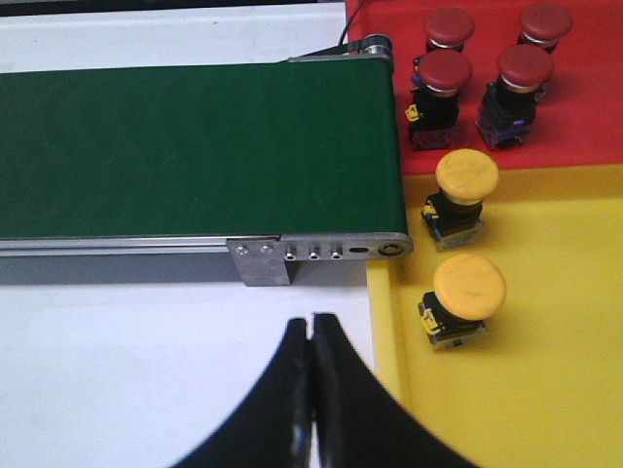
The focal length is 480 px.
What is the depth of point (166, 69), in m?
0.37
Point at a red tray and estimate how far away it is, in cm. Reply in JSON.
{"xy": [578, 124], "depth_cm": 40.4}
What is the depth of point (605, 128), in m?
0.40
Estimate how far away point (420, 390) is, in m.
0.31
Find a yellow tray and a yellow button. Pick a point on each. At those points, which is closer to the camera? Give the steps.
Yellow tray: at (524, 397), depth ≈ 30.2 cm
Yellow button: at (470, 285), depth ≈ 26.2 cm
Comparison: 26.2 < 30.2
Closer to the camera: yellow button
